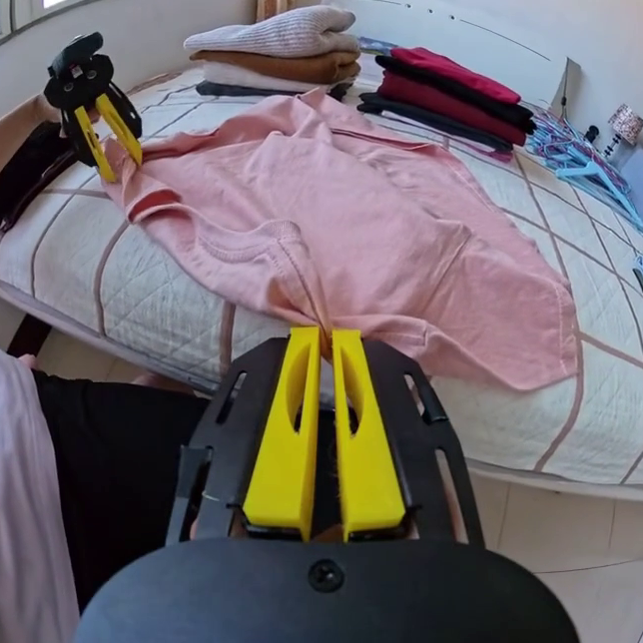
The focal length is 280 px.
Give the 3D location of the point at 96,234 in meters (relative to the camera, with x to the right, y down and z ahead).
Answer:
(-0.313, -0.135, 0.315)

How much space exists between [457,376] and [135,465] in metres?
0.313

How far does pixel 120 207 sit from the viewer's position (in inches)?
13.01

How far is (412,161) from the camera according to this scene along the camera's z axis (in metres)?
0.422

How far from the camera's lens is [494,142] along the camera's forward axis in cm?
47.9

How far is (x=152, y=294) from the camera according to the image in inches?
11.32

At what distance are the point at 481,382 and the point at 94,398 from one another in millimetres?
408

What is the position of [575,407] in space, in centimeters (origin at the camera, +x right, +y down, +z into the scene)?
(29.0, 8.5, 22.7)

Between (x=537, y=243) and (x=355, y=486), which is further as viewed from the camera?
(x=537, y=243)

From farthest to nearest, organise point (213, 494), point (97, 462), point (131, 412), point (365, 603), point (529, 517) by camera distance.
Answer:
point (529, 517), point (131, 412), point (97, 462), point (213, 494), point (365, 603)

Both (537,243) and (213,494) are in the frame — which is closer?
(213,494)

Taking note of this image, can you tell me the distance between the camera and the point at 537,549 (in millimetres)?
595

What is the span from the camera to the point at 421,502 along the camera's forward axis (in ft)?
0.182

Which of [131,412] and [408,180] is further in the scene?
[408,180]

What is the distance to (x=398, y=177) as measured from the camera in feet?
1.247

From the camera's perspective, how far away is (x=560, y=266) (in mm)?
327

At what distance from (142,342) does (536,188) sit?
0.783 metres

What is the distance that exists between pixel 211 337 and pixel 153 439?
119 millimetres

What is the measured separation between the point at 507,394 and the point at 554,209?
0.472 m

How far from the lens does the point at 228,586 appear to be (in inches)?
1.38

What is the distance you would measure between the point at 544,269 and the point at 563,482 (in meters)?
0.303

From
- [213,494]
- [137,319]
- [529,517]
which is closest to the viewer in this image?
[213,494]

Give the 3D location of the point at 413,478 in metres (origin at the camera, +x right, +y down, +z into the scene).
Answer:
(0.024, 0.039, 0.061)
